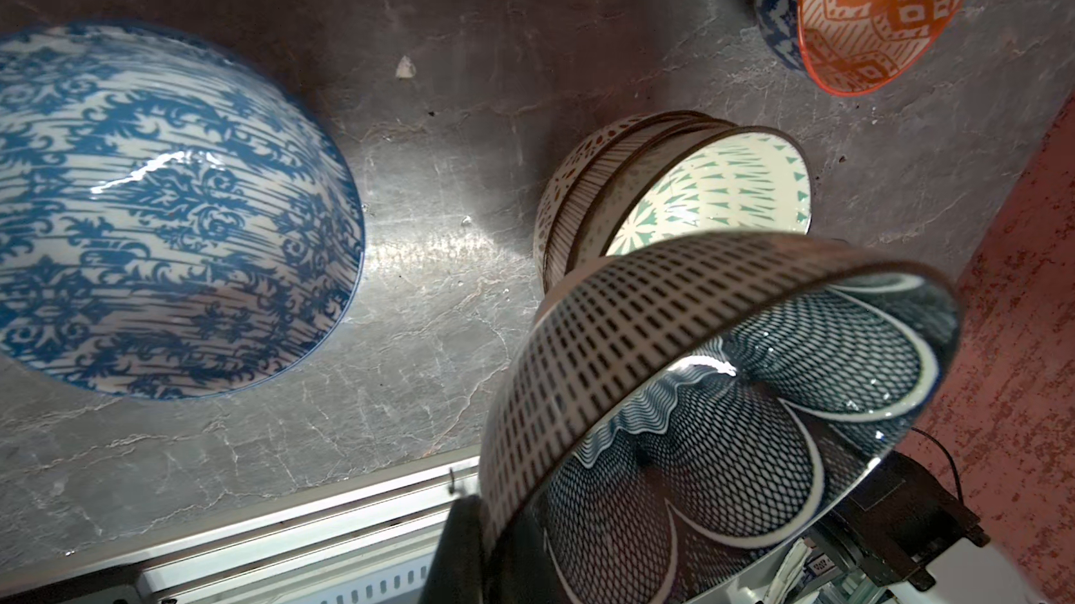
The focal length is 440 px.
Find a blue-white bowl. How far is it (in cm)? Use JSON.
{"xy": [130, 202], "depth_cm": 16.7}
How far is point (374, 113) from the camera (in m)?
0.195
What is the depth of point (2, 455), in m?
0.202
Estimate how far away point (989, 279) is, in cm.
49.5
